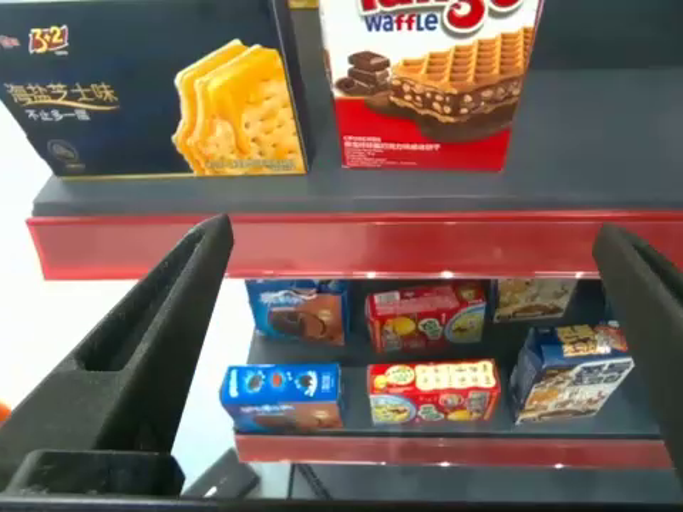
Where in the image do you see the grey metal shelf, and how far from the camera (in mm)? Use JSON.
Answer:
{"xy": [562, 192], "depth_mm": 223}

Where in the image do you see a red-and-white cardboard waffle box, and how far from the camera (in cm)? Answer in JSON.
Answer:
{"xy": [427, 86], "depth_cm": 21.3}

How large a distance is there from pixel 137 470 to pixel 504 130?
0.213 meters

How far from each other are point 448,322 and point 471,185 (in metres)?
0.330

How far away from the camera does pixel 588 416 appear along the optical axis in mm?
502

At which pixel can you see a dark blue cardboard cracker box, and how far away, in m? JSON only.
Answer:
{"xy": [154, 93], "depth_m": 0.230}

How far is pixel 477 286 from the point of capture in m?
0.529

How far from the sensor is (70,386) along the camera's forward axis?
7.7cm

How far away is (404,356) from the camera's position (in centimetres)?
57.4

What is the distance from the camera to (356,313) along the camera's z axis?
60.8cm

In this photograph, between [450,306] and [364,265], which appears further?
[450,306]

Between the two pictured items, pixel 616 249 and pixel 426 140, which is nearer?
pixel 616 249

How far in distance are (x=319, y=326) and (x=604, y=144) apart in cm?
41.3

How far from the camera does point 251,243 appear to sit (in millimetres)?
256

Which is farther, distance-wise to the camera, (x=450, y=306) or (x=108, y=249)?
(x=450, y=306)

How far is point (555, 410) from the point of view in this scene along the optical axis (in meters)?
0.488

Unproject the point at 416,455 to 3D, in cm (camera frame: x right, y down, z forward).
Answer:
(8.6, 22.8, 52.1)

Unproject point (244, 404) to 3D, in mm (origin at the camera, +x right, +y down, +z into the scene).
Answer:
(-100, 155, 490)

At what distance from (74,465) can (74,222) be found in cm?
23.3

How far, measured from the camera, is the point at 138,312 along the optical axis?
94mm
